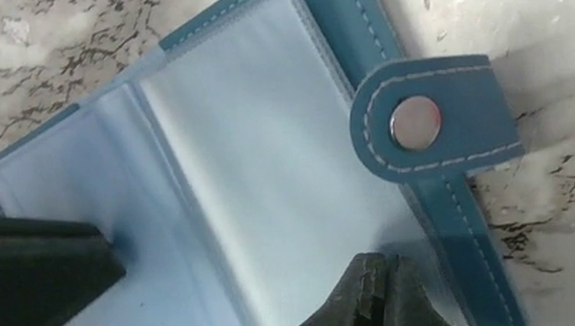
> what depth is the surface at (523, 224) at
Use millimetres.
about 132 millimetres
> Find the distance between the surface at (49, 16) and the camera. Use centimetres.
about 19.6 centimetres
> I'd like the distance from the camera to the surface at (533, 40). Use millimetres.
about 122 millimetres
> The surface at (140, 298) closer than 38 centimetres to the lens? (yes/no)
yes
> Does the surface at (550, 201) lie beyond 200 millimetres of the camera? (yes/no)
no
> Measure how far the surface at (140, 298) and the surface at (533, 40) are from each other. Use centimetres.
about 13.5 centimetres
